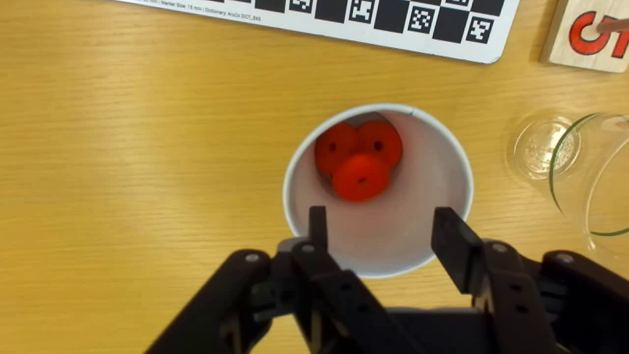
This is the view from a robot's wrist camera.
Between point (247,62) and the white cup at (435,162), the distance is 147 millimeters.
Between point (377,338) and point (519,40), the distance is 251 millimeters.
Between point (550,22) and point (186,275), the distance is 337 millimeters.
